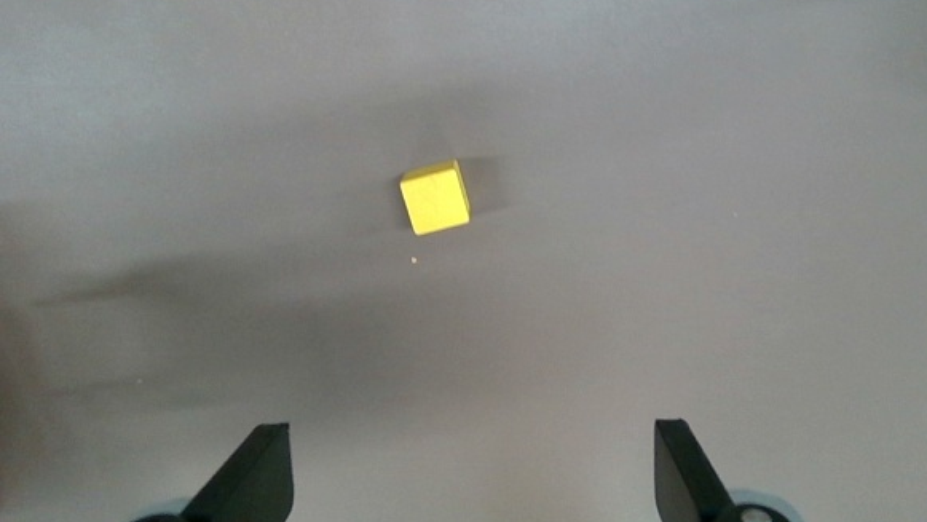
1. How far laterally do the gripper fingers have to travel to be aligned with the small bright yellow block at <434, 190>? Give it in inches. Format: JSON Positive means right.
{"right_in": -2.1}
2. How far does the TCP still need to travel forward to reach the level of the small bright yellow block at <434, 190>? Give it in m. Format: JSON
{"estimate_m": 0.375}
